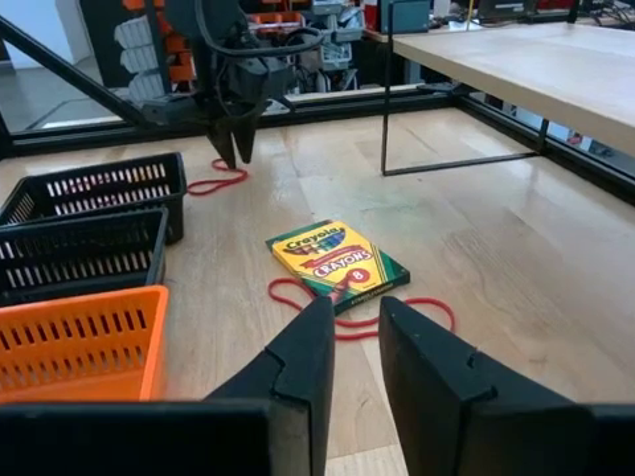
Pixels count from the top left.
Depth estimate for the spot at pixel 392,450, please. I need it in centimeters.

about 21.6 centimetres

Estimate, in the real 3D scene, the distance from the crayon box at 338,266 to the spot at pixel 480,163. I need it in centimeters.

about 28.5 centimetres

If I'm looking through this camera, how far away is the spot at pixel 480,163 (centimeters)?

about 52.2 centimetres

